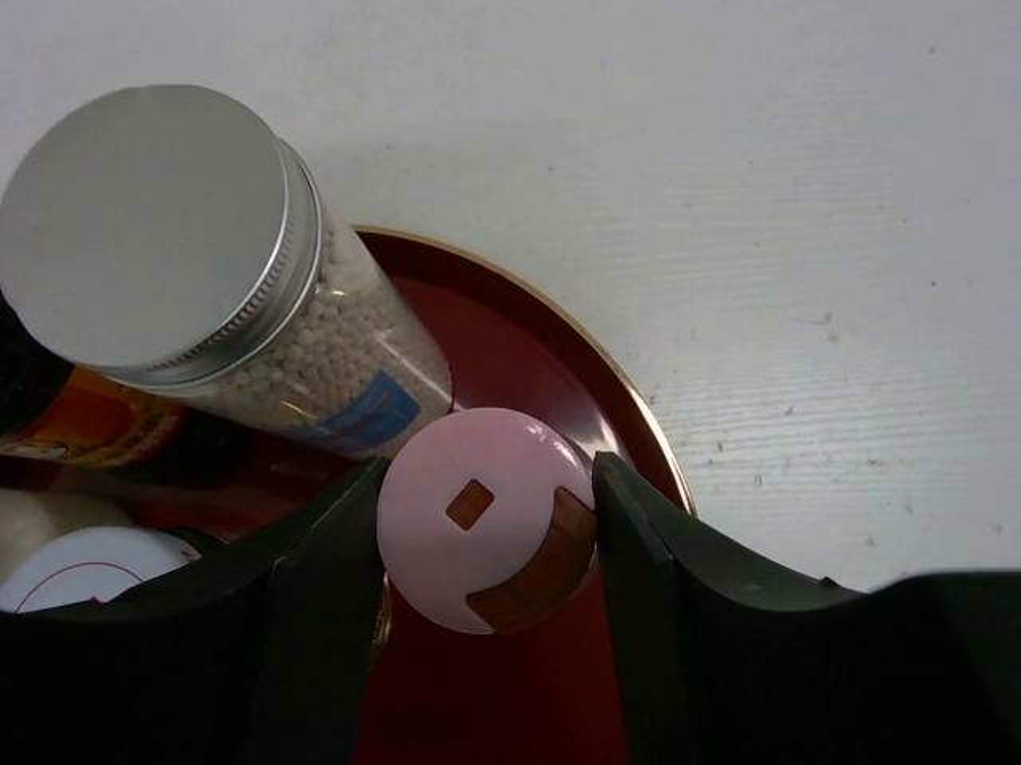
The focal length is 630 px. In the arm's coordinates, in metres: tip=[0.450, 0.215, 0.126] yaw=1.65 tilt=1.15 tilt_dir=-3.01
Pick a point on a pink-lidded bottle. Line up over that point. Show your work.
Pink-lidded bottle: pixel (488, 520)
Spot straight below the gripper: (492, 469)
Offset right in the image ≈ 0.003 m
Offset up in the image ≈ -0.013 m
Image right, in the arm's axes = (cos(yaw), sin(yaw)) = (cos(1.65), sin(1.65)) = (-0.079, 0.997)
Image up, in the arm's axes = (-sin(yaw), cos(yaw)) = (-0.997, -0.079)
Move = offset right · image right + offset up · image up = 0.003 · (-0.079, 0.997) + (-0.013) · (-0.997, -0.079) = (0.013, 0.004) m
New position = tip + move = (0.450, 0.215) + (0.013, 0.004) = (0.463, 0.219) m
Distance to move = √(0.013² + 0.004²) = 0.014 m
Lined up already (within 0.02 m)? 0.014 < 0.02, so yes
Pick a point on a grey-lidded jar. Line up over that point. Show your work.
Grey-lidded jar: pixel (160, 238)
Spot straight below the gripper: (492, 469)
Offset right in the image ≈ -0.052 m
Offset up in the image ≈ 0.035 m
Image right, in the arm's axes = (cos(yaw), sin(yaw)) = (cos(1.65), sin(1.65)) = (-0.079, 0.997)
Image up, in the arm's axes = (-sin(yaw), cos(yaw)) = (-0.997, -0.079)
Move = offset right · image right + offset up · image up = -0.052 · (-0.079, 0.997) + 0.035 · (-0.997, -0.079) = (-0.031, -0.055) m
New position = tip + move = (0.450, 0.215) + (-0.031, -0.055) = (0.419, 0.160) m
Distance to move = √((-0.031)² + (-0.055)²) = 0.063 m
Lined up already (within 0.02 m)? 0.063 ≥ 0.02, so no
